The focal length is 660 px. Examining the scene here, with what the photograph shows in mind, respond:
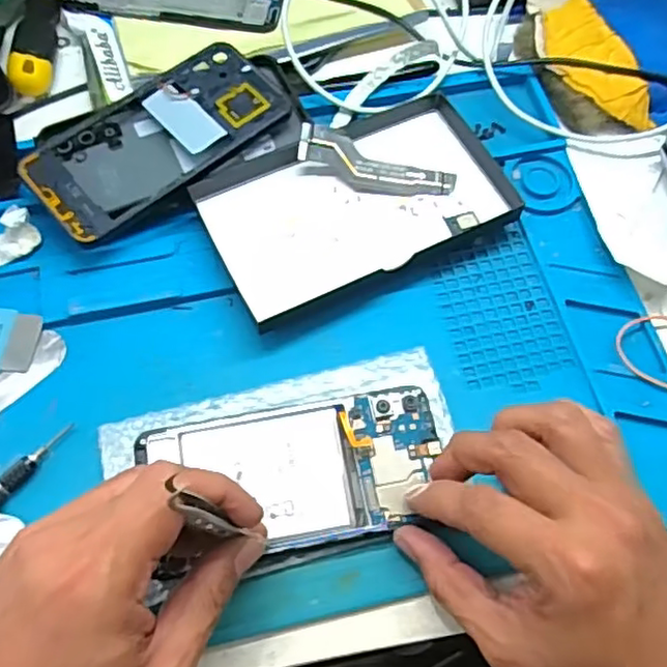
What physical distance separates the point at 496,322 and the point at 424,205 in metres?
0.09

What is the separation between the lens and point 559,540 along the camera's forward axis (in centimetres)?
25.4

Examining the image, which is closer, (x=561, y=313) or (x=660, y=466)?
(x=660, y=466)

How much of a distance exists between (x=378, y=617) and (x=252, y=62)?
0.34 m

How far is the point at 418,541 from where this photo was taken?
31.3cm

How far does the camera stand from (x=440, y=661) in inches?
13.26

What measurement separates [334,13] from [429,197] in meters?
0.16

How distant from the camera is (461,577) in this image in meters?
0.29

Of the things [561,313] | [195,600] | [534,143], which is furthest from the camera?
[534,143]

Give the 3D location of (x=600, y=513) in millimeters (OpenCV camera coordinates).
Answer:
(105, 71, 260)

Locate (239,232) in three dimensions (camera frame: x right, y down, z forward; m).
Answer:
(-0.056, -0.061, 0.395)

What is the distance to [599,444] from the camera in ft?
0.92

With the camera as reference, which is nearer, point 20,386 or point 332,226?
point 20,386

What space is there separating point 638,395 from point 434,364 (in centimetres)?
11.4

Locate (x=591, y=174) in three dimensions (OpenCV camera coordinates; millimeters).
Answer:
(170, -104, 432)

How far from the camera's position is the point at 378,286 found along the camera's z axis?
39.6cm

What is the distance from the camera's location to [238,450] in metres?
0.34

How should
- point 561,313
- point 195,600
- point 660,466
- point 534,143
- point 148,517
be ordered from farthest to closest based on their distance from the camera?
1. point 534,143
2. point 561,313
3. point 660,466
4. point 195,600
5. point 148,517

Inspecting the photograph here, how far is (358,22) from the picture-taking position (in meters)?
0.47

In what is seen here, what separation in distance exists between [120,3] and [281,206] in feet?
0.68

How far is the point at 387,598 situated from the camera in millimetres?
322

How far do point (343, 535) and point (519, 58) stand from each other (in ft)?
1.19

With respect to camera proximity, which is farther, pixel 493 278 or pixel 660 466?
pixel 493 278
